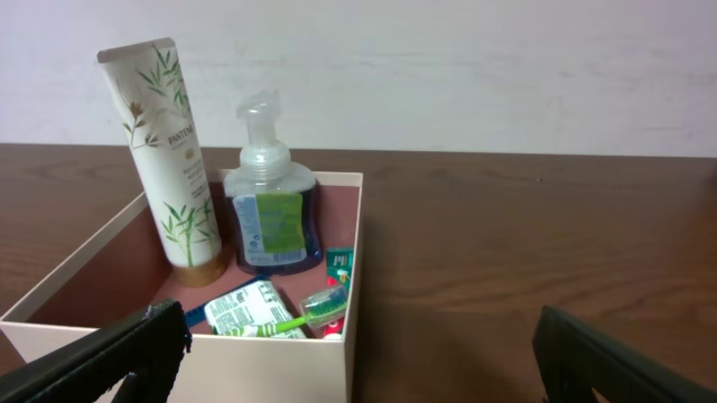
Estimate depth: the green toothbrush at (291, 324). (in millimeters) Roughly is fine.
approx. 254 mm

Compare the depth of pixel (643, 67) and the white tube at (166, 157); which is closer to the camera?
the white tube at (166, 157)

What distance separates pixel (602, 96) from the camera (millimeters)? Roughly is fine.
approx. 538 mm

How far back from the lens is the white packet at (248, 305) (millimeters)? Roughly is fine.
approx. 276 mm

Camera-to-pixel (494, 230) range (millimeters)? Roughly is fine.
approx. 416 mm

Guess how far pixel (533, 171) is from the lens. (in millimeters) Roughly is fine.
approx. 544 mm

How far off is the green toothbrush at (291, 324) from pixel (145, 174) (millimeters)? Roughly is fine.
approx. 156 mm

